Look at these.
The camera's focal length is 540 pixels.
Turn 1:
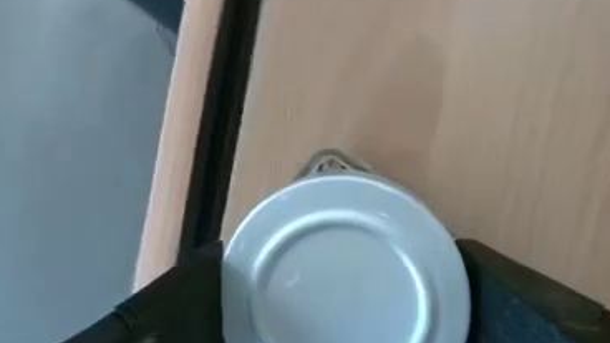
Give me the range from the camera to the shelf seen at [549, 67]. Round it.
roughly 19 cm
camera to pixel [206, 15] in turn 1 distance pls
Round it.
roughly 22 cm
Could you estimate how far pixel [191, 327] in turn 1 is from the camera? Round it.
roughly 8 cm
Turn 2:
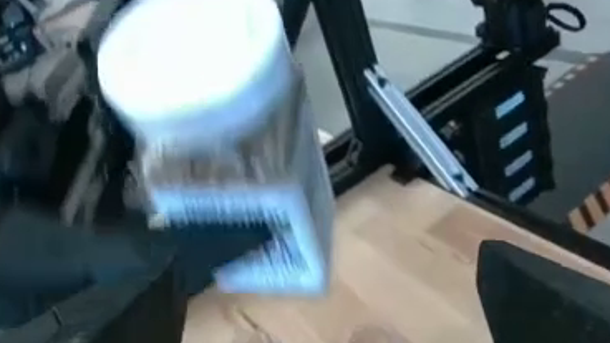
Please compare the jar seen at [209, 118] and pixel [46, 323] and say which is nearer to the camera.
pixel [46, 323]
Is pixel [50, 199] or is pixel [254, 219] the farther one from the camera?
pixel [50, 199]
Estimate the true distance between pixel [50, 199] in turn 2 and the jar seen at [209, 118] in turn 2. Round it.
roughly 9 cm
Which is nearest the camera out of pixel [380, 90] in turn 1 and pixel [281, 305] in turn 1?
pixel [281, 305] in turn 1
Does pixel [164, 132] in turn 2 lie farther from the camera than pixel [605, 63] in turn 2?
no
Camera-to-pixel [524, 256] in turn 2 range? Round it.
roughly 10 cm
